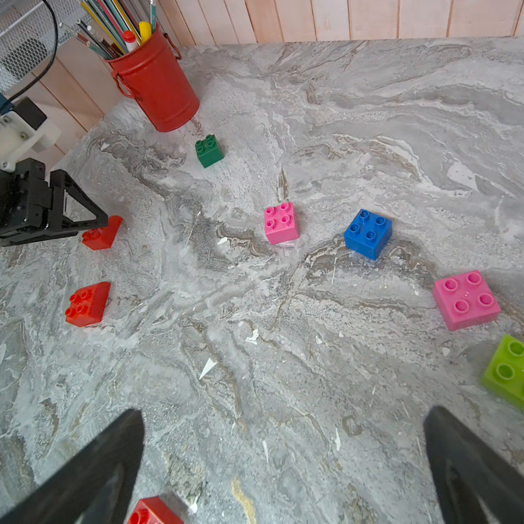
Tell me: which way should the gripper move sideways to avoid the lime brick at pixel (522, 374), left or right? left
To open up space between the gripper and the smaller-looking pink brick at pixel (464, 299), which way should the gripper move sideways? left
